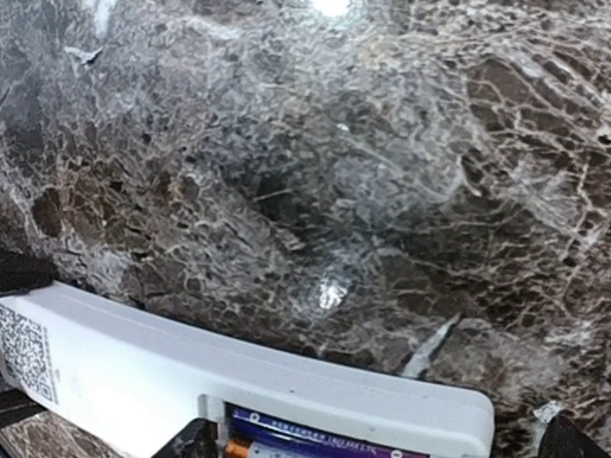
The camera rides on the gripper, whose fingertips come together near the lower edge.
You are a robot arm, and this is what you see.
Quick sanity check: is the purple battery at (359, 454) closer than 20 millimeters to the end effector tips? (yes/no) Yes.
